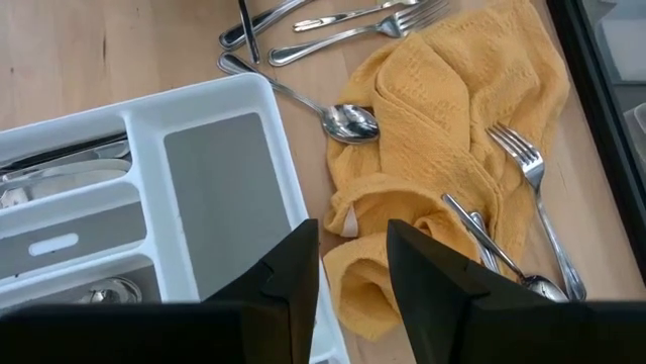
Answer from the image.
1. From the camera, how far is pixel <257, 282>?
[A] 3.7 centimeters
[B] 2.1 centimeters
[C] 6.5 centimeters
[C] 6.5 centimeters
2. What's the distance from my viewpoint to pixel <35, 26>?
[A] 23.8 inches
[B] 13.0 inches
[B] 13.0 inches
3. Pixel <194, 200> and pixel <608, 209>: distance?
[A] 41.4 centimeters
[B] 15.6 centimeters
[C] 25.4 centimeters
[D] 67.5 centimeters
[A] 41.4 centimeters
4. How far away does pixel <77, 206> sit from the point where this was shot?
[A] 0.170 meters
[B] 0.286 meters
[B] 0.286 meters
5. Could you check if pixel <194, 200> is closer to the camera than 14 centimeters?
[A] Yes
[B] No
[B] No
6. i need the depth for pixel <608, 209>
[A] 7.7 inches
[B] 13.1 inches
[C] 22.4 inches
[B] 13.1 inches
